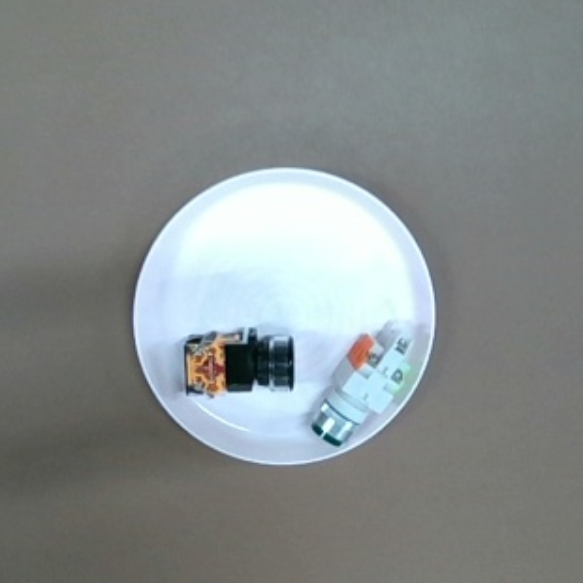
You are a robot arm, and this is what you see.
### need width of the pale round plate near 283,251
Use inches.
7.2 in

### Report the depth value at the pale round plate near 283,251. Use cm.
45.0 cm

